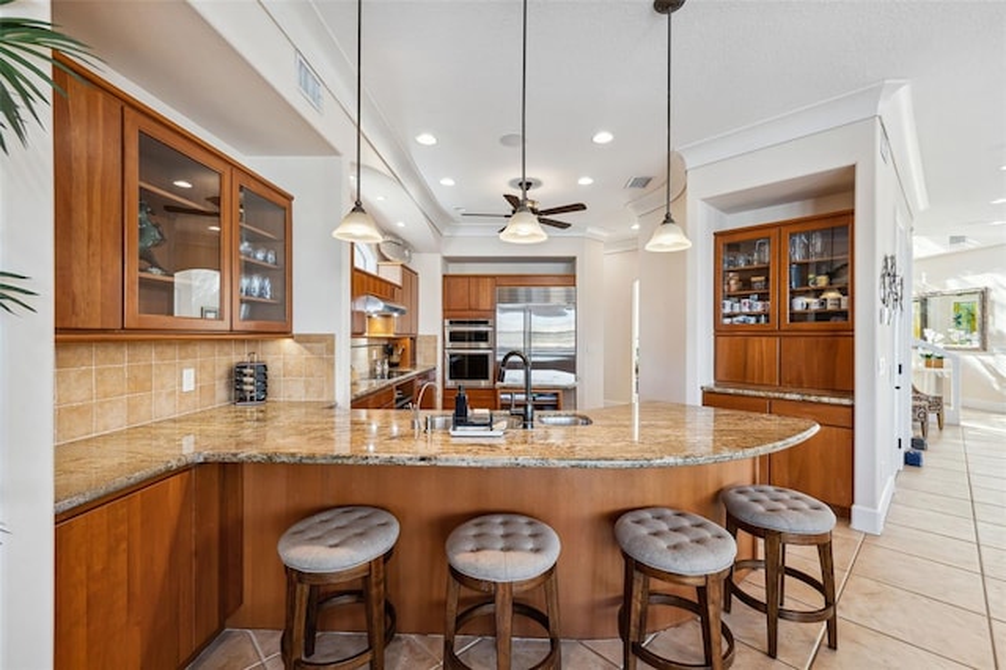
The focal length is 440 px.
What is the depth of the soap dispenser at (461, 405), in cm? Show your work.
Opposite edges: (461, 385), (459, 426)
Physical span ≈ 17.9 cm
Span in the image = √((461 - 459)² + (426 - 385)²) = 41 px
Depth = focal length × physical span / span in the image = 440 × 17.9 / 41 = 192.1 cm
